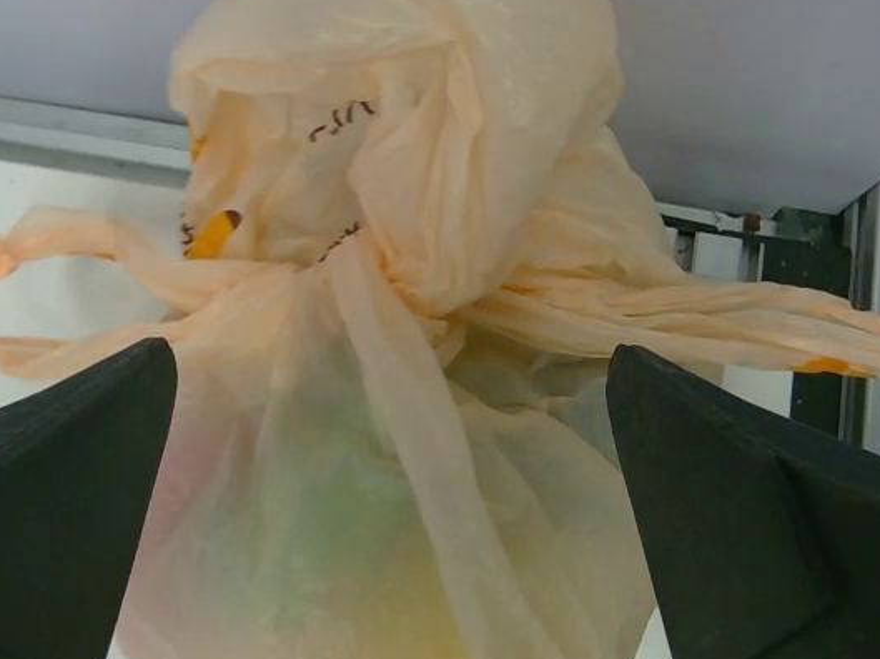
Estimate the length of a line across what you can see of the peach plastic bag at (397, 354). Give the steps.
True size ~ 20.4 cm
Edges: (188, 127), (646, 623)
Apparent size = sqrt((646 - 188)**2 + (623 - 127)**2) = 675 px
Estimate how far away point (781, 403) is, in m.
0.30
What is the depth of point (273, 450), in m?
0.21
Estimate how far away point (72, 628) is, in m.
0.10
